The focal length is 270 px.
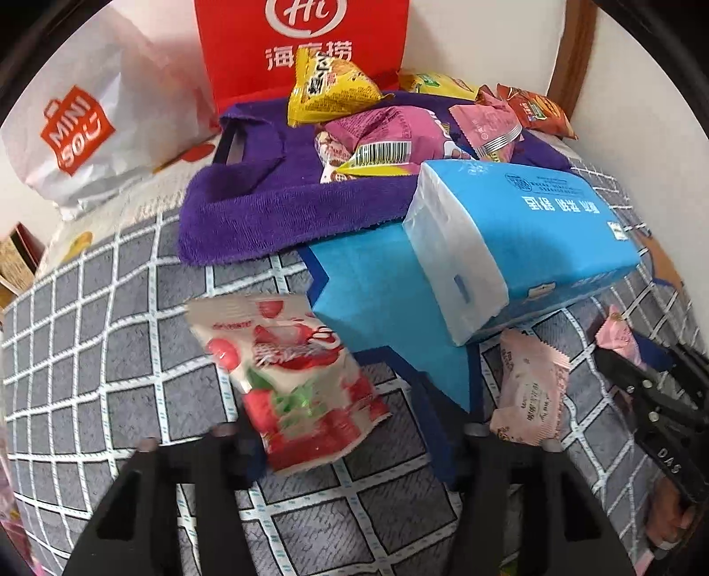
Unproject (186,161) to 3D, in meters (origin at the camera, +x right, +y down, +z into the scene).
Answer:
(-0.181, -0.163, 0.231)

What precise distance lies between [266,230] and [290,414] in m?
0.10

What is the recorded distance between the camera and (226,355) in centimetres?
7.7

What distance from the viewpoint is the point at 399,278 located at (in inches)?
5.95

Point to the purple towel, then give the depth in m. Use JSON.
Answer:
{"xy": [275, 208], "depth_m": 0.134}

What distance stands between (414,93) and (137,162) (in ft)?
1.12

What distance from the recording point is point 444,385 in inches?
4.84

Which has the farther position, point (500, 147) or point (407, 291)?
point (500, 147)

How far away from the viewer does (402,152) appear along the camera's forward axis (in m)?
0.14

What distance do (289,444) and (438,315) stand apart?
0.329 ft

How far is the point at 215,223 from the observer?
0.430 feet

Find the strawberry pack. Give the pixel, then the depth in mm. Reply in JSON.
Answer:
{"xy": [293, 377], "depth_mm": 80}

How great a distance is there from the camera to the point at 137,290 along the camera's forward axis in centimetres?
14.0

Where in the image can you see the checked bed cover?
[111,310]

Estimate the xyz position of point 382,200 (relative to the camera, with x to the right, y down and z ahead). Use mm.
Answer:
(19, -62, 147)

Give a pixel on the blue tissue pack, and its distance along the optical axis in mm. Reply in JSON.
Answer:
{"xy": [523, 239], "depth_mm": 95}

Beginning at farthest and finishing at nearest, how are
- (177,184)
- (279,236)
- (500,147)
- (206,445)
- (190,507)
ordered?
(177,184), (500,147), (279,236), (190,507), (206,445)

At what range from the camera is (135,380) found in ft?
0.38

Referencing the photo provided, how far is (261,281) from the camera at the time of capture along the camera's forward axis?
147 millimetres

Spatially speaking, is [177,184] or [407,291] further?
[177,184]

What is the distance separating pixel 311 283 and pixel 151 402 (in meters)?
0.11
